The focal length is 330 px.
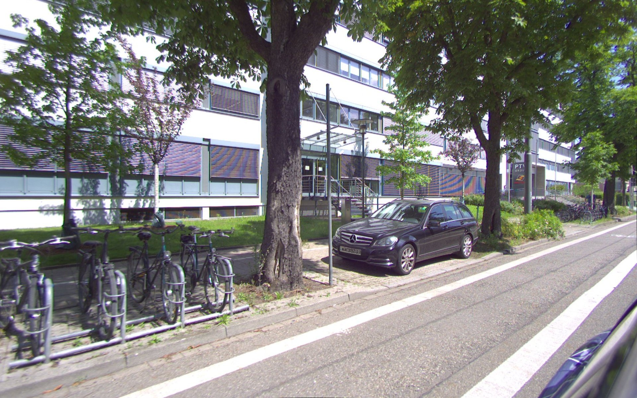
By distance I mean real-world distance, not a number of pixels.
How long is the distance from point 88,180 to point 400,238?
528 inches

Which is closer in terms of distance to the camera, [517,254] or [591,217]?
[517,254]

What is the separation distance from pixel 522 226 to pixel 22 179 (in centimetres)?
1828

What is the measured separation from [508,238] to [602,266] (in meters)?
3.55

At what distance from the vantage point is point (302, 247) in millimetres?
9134

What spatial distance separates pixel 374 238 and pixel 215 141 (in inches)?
504

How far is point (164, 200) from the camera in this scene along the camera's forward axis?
51.3 feet

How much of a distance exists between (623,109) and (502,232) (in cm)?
2099

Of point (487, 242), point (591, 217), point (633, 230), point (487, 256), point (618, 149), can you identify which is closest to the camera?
point (487, 256)

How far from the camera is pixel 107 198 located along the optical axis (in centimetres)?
1415

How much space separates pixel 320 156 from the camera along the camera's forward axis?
19792 mm

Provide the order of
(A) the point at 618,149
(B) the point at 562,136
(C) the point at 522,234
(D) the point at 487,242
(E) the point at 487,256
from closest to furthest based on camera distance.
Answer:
1. (E) the point at 487,256
2. (D) the point at 487,242
3. (C) the point at 522,234
4. (A) the point at 618,149
5. (B) the point at 562,136

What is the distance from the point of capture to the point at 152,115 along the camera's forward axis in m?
13.1

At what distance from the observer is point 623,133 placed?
22527 millimetres

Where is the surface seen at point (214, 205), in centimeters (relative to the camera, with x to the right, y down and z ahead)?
(-523, 53, 1731)

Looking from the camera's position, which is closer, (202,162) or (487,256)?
(487,256)

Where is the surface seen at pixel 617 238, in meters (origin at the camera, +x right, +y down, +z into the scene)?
(10.45, 1.45, 11.34)

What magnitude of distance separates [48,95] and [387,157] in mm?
16127

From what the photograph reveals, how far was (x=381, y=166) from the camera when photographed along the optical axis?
813 inches

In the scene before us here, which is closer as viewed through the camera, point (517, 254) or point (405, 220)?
point (405, 220)

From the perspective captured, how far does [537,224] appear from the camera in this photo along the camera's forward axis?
11811 millimetres

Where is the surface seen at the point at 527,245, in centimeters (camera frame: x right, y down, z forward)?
(650, 149, 1004)

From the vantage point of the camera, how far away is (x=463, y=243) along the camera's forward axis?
27.0 ft
